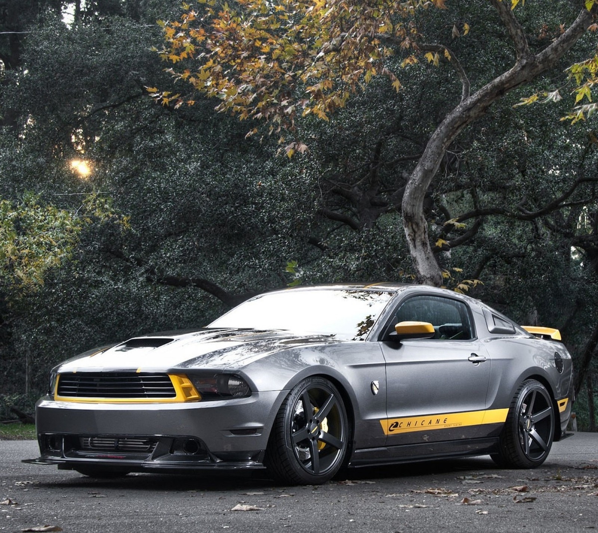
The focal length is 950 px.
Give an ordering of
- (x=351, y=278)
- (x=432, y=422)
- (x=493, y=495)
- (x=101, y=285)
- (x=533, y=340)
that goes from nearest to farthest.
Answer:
(x=493, y=495), (x=432, y=422), (x=533, y=340), (x=351, y=278), (x=101, y=285)

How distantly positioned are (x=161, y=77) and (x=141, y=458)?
18023mm

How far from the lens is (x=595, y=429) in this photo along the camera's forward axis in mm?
26766

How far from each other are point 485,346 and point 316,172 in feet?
36.8

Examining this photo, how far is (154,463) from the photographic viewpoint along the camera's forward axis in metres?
5.80

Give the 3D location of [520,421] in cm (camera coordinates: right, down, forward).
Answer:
(185, 129, 797)

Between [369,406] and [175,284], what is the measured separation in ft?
50.0

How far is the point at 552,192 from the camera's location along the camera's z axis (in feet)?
61.7

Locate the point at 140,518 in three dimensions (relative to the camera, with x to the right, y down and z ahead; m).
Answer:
(-0.78, 1.25, 4.71)

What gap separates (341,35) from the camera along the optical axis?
42.3ft

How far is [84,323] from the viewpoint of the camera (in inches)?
834

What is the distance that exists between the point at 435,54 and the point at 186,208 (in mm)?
7807

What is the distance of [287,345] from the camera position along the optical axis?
6.27m

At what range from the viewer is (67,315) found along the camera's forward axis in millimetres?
21438

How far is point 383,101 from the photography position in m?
19.0

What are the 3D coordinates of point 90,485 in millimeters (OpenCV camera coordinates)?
(-1391, 1458, 6344)

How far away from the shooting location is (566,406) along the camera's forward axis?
859 cm

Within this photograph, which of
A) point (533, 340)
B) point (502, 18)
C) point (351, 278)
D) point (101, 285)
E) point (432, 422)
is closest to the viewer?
point (432, 422)

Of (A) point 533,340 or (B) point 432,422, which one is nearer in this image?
(B) point 432,422

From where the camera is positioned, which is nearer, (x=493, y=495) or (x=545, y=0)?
(x=493, y=495)

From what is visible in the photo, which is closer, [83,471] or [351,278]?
[83,471]

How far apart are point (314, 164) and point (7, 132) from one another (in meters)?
10.4

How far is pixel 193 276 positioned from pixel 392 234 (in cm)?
501
